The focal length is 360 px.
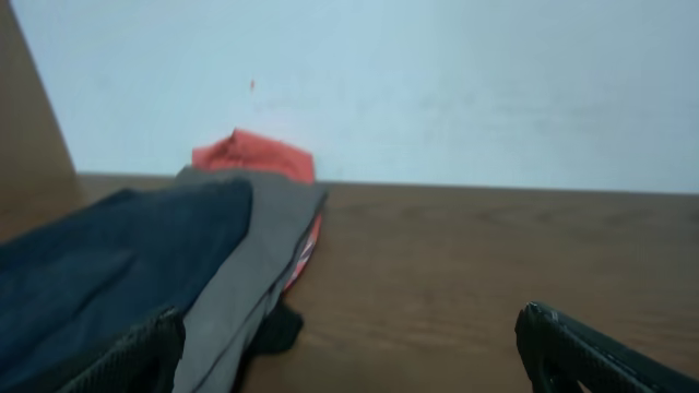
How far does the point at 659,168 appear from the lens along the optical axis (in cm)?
60.5

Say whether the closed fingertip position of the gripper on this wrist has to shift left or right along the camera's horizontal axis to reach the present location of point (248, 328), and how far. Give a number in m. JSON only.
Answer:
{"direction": "left", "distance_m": 0.089}

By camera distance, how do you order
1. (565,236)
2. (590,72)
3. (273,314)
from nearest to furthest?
(273,314), (565,236), (590,72)

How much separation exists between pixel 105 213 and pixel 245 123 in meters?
0.25

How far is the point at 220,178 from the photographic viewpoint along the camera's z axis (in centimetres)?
53.1

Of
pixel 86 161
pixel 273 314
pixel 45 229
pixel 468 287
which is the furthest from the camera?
pixel 86 161

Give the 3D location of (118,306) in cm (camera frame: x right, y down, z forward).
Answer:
(-20.1, 9.4, 30.1)

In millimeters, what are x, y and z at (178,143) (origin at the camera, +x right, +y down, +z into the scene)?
(-308, -94, 623)

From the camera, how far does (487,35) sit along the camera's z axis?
523 mm

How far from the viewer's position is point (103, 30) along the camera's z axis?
54.6cm

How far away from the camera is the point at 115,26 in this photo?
543 millimetres

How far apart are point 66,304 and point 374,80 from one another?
1.546 feet

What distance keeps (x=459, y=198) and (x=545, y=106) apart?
19.9cm

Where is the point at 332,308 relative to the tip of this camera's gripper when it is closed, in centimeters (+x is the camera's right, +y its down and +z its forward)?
(-2.0, 8.3, 27.7)

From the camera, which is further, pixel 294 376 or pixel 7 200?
pixel 7 200

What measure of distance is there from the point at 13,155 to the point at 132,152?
160 millimetres

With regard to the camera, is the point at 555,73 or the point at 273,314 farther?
the point at 555,73

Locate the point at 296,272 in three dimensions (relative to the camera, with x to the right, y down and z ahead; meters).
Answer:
(-0.064, 0.086, 0.404)

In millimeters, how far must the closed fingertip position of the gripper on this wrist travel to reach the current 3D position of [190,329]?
250

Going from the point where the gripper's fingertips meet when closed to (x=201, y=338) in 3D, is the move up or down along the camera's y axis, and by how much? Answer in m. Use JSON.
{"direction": "down", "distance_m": 0.081}

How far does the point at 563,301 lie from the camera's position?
38.5 cm

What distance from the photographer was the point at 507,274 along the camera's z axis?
0.42 metres

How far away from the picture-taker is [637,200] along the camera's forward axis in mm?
598

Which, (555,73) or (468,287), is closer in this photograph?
(468,287)

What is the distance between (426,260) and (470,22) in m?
0.35

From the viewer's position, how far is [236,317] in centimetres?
30.5

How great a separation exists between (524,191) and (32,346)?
2.179ft
